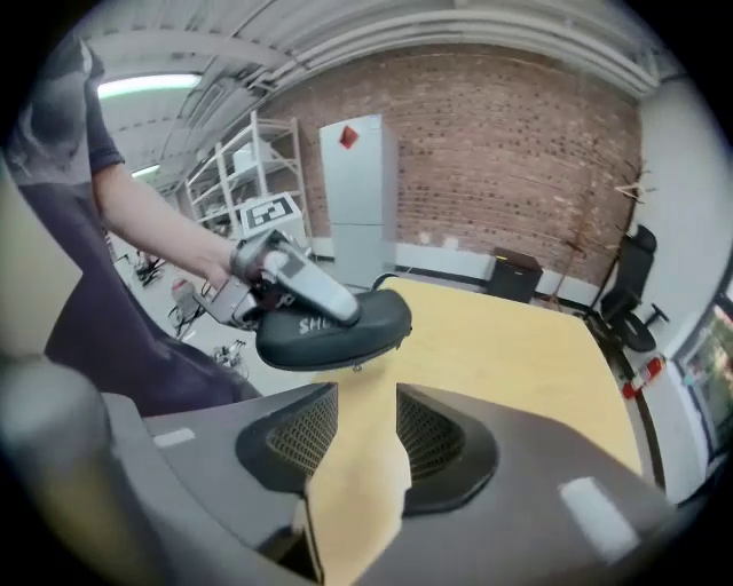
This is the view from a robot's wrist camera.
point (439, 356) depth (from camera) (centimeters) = 26.6
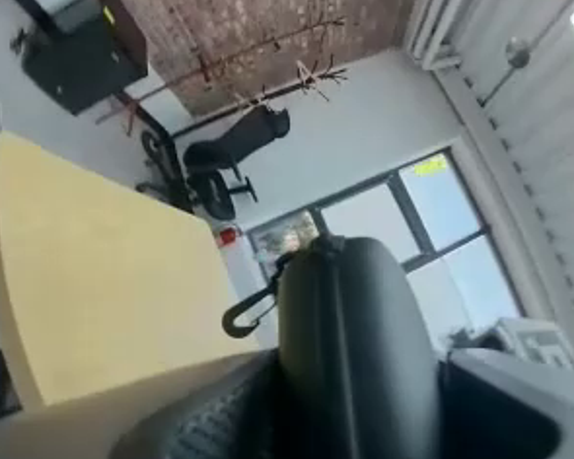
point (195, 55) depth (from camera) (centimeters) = 197.7
